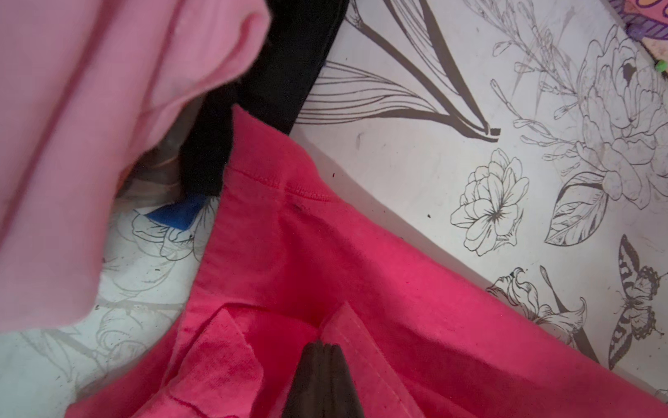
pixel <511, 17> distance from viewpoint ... 18.0 cm.
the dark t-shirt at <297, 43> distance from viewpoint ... 11.5 cm.
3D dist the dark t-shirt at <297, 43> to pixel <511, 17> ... 15.4 cm.
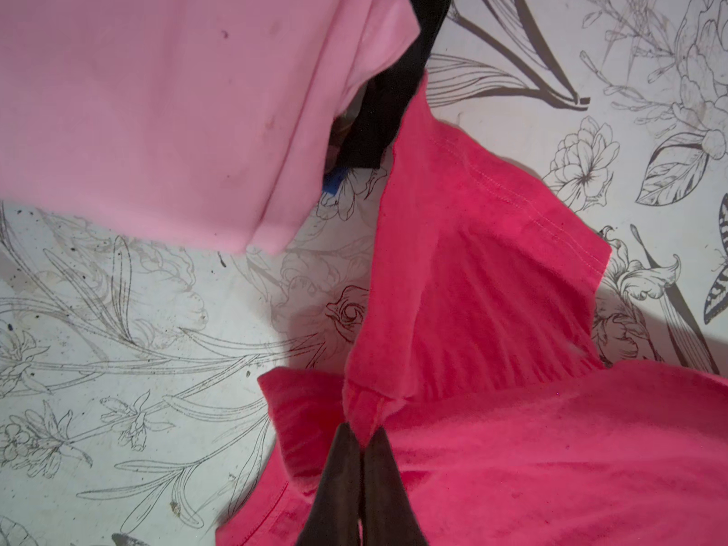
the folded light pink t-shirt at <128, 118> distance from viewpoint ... 11.3 cm.
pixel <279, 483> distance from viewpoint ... 20.8 cm.
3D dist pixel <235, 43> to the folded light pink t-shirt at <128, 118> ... 4.8 cm.
